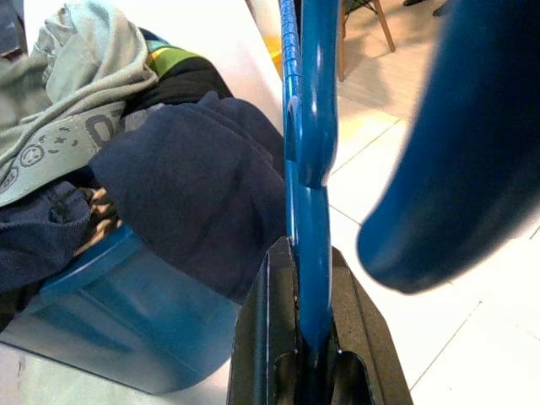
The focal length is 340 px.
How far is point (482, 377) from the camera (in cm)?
62.3
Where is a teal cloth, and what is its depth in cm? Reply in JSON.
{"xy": [85, 65], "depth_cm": 25.6}
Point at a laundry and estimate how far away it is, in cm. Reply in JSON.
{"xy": [201, 191], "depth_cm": 20.7}
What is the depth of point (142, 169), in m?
0.197
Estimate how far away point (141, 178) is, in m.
0.197
